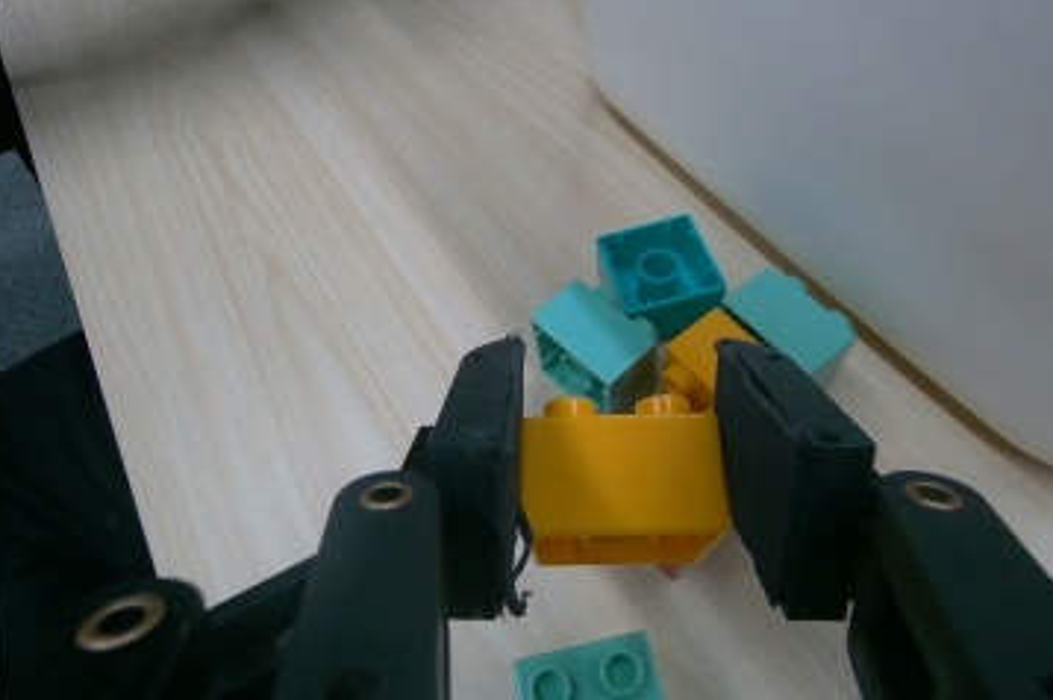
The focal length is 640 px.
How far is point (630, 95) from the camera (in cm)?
23.7
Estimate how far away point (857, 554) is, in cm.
7.4
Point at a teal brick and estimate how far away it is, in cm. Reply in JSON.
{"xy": [601, 669], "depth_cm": 13.9}
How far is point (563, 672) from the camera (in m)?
0.139
